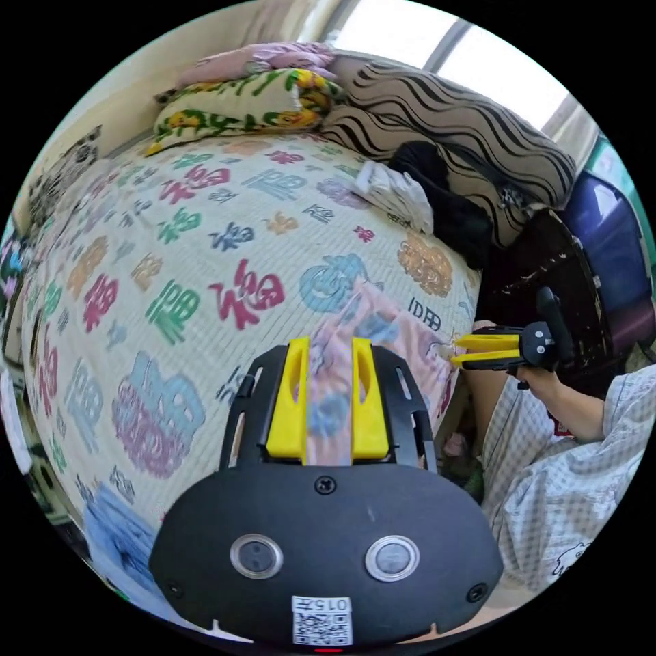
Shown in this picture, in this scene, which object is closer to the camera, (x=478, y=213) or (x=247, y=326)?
(x=247, y=326)

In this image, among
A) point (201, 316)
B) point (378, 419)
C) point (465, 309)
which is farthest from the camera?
point (465, 309)

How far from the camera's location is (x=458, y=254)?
455 mm

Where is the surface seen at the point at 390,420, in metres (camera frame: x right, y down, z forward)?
(0.024, 0.034, 0.071)

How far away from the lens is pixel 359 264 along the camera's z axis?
33.4 cm

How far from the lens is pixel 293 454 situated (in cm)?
6.0

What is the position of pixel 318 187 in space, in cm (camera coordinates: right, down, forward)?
(-3.2, -36.8, 39.1)

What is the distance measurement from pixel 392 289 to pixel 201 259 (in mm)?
341

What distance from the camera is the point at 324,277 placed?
0.30 metres

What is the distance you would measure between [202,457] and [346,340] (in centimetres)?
25.9

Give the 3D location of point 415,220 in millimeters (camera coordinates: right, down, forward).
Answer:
(214, -295, 408)

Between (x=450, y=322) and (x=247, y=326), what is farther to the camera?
(x=450, y=322)

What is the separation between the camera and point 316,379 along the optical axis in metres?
0.25

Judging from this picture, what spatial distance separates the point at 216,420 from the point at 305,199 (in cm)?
45.0

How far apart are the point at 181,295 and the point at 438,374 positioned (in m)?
0.43

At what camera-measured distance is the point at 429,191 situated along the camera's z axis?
14.60 inches

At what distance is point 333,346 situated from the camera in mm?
269

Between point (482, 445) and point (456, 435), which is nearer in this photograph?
point (482, 445)

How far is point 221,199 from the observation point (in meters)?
0.31

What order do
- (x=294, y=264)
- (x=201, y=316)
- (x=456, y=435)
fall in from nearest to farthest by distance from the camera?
(x=201, y=316) → (x=294, y=264) → (x=456, y=435)

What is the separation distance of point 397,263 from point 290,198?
0.895 ft

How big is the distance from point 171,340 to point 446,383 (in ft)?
1.47

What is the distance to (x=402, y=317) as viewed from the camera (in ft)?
1.03
